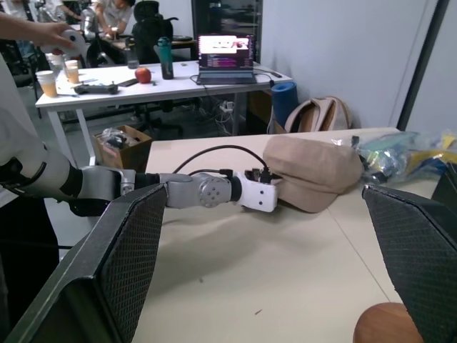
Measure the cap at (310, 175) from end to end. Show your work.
Physical span ≈ 15.3 cm
Edges: (304, 210), (317, 140)
Span in pixels = √((317 - 304)² + (210 - 140)²) = 71 px
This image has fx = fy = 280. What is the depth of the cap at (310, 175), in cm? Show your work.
Distance = focal length × physical span / span in pixels = 280 × 15.3 / 71 = 60.3 cm
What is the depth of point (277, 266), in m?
0.444
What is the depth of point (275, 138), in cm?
61.9
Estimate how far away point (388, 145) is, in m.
0.667
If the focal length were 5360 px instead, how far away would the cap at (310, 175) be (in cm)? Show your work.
Distance = focal length × physical span / span in pixels = 5360 × 15.3 / 71 = 1155.0 cm
